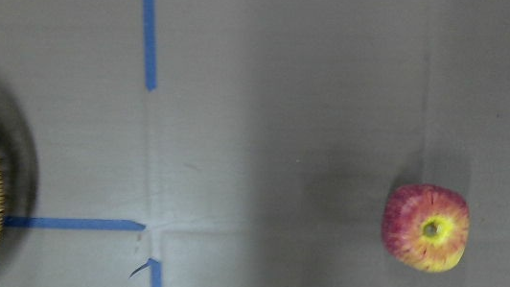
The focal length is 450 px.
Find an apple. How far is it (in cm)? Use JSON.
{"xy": [426, 217], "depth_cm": 34.1}
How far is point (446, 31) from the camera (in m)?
0.38
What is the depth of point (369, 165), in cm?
39.6
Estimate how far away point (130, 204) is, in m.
0.40
